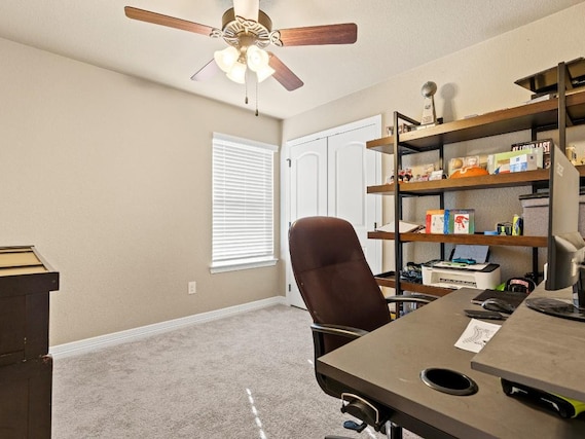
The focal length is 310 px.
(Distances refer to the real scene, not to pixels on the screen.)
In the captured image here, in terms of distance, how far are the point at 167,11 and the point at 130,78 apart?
1.15 m

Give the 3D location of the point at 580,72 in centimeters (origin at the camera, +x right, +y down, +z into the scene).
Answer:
(173, -89, 188)

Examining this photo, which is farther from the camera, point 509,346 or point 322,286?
point 322,286

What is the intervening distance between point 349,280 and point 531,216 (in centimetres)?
131

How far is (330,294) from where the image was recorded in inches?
53.7

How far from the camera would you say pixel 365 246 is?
333cm

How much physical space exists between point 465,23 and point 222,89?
2230 millimetres

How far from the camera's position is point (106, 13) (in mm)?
2049

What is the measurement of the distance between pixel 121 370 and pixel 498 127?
330 centimetres

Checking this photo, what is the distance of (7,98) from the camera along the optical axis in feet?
7.70

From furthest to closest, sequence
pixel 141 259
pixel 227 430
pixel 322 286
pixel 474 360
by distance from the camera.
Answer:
pixel 141 259
pixel 227 430
pixel 322 286
pixel 474 360

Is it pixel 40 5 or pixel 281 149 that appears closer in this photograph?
pixel 40 5

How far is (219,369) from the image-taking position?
232 cm

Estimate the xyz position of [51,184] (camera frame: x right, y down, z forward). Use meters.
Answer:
(-2.01, -0.29, 2.53)

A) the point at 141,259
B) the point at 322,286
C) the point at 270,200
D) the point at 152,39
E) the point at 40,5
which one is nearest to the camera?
the point at 322,286

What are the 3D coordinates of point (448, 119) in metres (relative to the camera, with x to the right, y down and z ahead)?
(1.34, -0.86, 2.67)

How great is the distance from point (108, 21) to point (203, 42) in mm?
642

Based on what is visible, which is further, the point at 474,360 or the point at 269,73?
the point at 269,73

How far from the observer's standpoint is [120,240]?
9.48 feet

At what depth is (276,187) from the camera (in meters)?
4.24

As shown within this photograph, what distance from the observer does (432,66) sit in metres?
2.75

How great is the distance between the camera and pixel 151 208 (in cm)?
309

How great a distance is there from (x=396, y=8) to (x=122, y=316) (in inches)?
132
